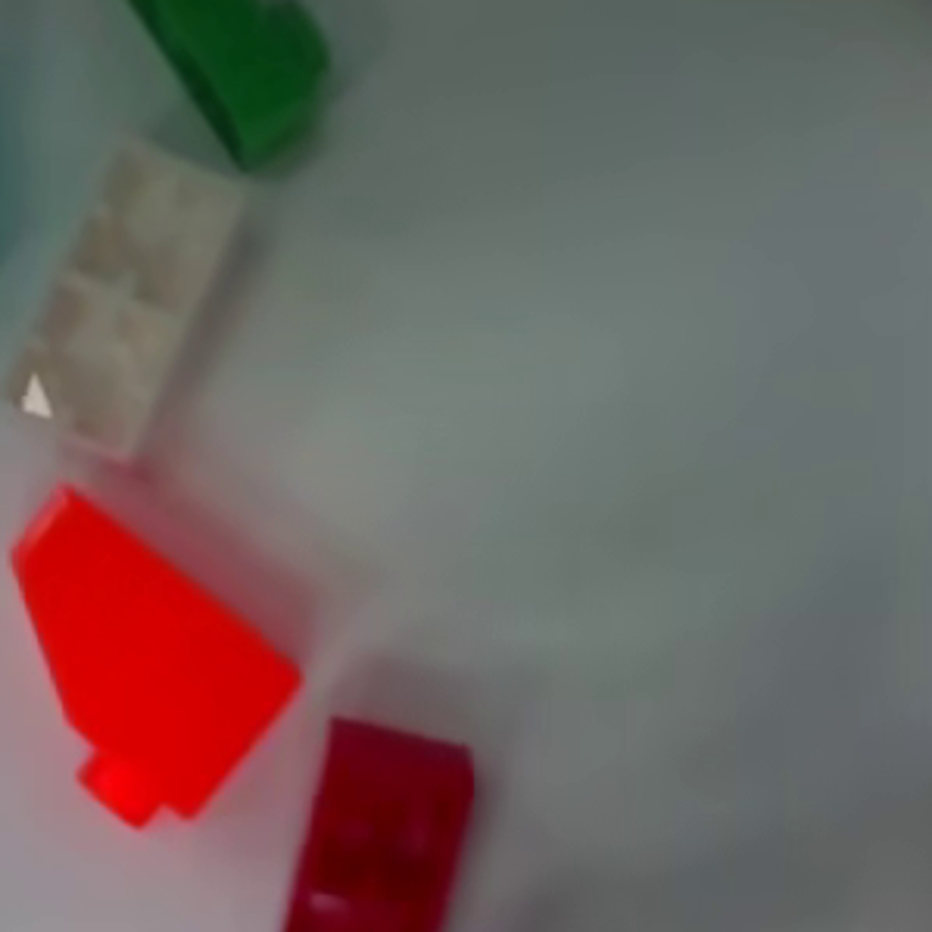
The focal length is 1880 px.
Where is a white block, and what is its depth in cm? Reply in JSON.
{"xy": [126, 297], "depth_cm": 19.8}
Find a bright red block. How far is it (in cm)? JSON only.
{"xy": [169, 681], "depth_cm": 19.1}
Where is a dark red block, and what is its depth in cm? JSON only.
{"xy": [391, 818], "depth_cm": 19.4}
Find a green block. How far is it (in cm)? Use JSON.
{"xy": [250, 57], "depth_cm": 19.9}
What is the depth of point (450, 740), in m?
0.203
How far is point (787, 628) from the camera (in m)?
0.206
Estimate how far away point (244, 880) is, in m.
0.200
